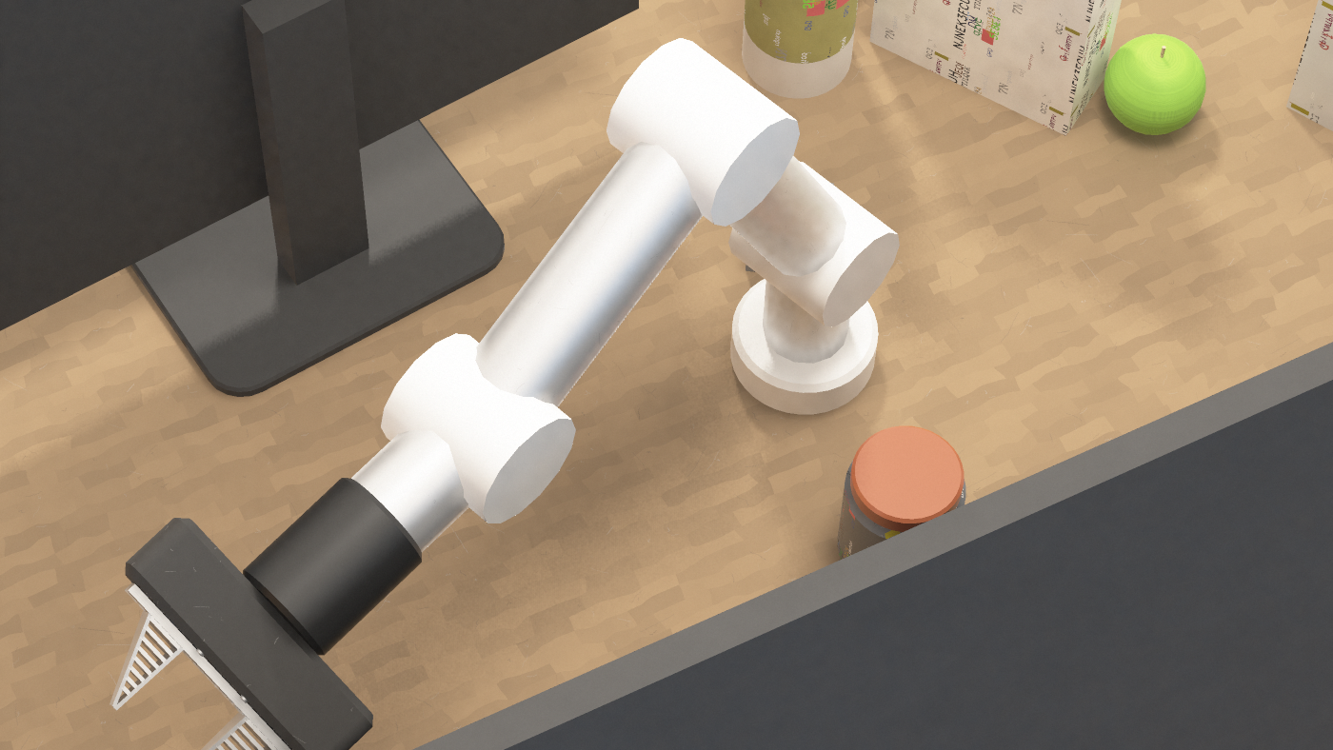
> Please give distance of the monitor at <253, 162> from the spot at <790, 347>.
1.2 ft
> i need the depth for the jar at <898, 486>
6.6 ft
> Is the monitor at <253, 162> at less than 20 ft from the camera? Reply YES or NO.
YES
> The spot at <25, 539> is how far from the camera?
6.9 ft
